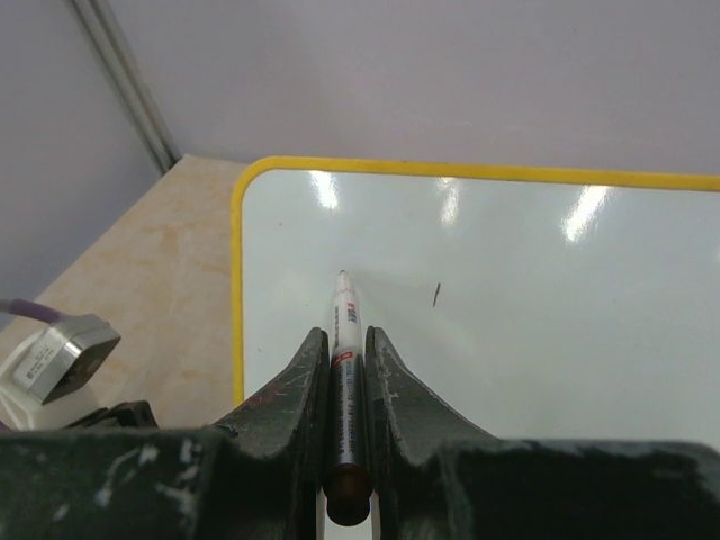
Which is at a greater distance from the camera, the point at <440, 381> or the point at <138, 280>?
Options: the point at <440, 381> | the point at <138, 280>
the point at <138, 280>

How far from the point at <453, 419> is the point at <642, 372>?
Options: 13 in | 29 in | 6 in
6 in

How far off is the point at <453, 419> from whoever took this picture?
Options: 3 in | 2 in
3 in

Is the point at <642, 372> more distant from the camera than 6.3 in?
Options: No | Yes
Yes

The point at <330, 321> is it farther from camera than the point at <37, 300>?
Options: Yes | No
No

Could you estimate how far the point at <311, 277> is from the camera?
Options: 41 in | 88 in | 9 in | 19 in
9 in

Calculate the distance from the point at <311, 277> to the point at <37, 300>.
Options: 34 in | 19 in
19 in

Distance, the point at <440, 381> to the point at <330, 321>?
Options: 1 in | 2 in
2 in

